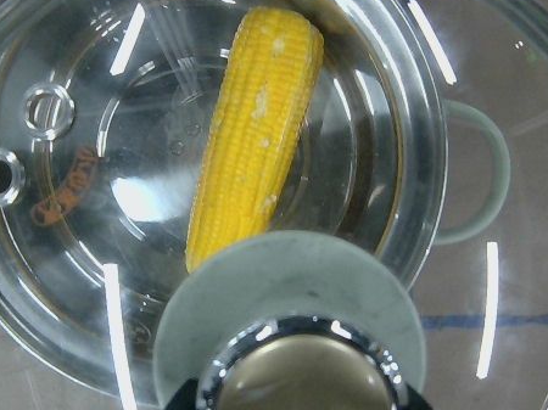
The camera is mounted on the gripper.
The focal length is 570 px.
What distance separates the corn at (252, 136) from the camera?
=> approx. 298 millimeters
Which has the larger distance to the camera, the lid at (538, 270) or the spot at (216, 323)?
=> the lid at (538, 270)
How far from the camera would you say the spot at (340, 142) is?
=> approx. 307 millimeters
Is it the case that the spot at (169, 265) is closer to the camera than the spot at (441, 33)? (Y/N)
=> Y
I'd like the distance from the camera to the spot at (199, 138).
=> approx. 307 millimeters
